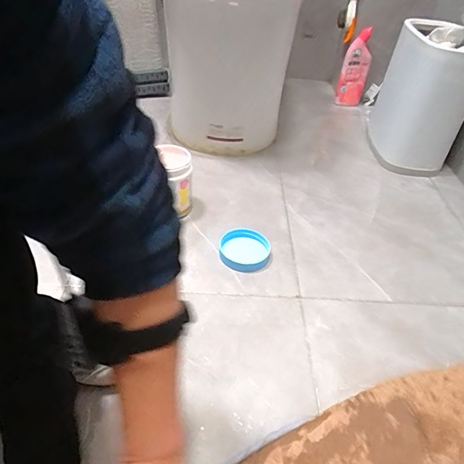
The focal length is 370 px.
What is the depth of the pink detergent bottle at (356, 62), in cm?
107.5
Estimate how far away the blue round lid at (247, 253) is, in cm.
70.1
